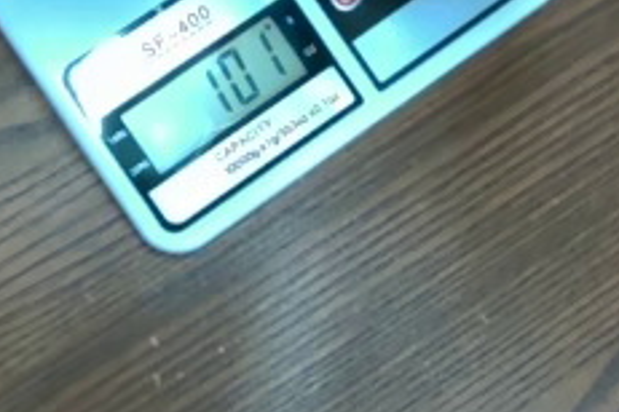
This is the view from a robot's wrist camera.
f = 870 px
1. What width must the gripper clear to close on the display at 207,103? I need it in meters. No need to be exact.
0.02
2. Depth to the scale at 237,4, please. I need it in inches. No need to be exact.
10
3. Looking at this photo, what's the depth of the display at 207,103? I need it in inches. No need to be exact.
10
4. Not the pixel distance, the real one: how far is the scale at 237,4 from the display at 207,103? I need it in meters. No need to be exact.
0.03
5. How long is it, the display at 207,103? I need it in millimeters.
51
